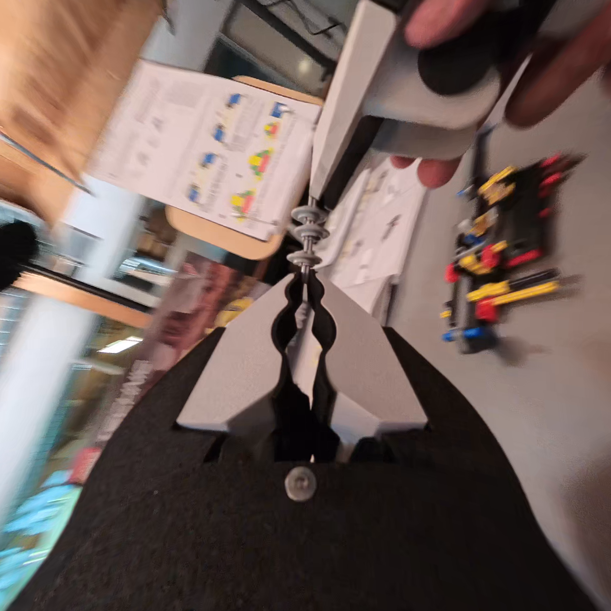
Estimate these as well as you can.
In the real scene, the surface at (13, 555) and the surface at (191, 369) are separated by 6.30 m, point to point.
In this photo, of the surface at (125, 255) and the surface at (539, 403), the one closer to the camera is the surface at (539, 403).
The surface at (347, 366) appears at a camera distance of 0.08 m.
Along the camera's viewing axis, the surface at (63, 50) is 2.73 m out.
